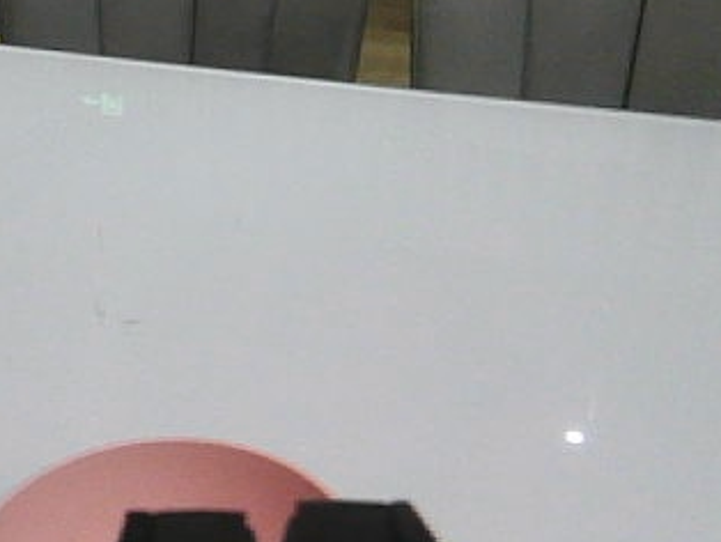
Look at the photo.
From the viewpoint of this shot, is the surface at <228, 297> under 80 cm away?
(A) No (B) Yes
(B) Yes
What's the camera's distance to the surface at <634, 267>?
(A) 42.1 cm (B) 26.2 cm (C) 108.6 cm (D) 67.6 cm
(D) 67.6 cm
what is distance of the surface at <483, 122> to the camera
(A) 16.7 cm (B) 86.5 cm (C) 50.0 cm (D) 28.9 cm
(B) 86.5 cm
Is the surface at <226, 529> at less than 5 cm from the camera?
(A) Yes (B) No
(B) No
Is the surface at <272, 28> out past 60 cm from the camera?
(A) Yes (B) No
(A) Yes
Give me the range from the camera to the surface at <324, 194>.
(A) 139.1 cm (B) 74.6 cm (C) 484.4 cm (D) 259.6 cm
(B) 74.6 cm
